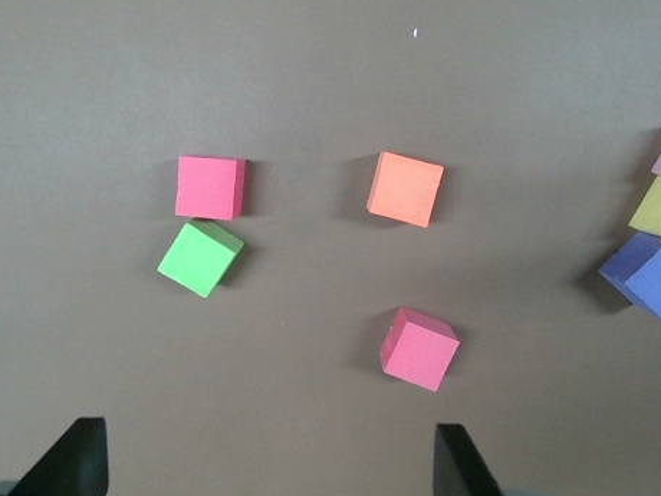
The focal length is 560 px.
The camera is separated from the green cube @ 199,258 by 0.570 m.
The distance between the lens and the point at 280,393 is 0.658 m.
The point at 157,171 has a depth from the camera of 0.612 m.
As far as I can tell, the point at 305,347 is 0.647 m from the camera.
The scene depth at the point at 592,130 is 0.599 m.
Relative to the camera, the point at 470,315 sits at a depth of 0.637 m.
